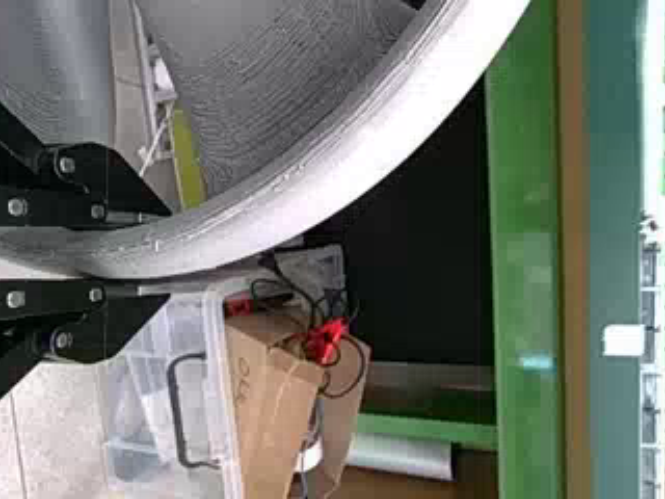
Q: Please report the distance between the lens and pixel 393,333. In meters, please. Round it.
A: around 1.28 m
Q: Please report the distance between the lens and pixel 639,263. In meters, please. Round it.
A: around 0.26 m
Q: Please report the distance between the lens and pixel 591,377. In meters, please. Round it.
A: around 0.28 m
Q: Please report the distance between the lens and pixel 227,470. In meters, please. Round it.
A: around 0.75 m
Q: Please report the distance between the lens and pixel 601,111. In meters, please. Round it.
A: around 0.26 m
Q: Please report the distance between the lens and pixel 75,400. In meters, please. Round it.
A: around 0.83 m
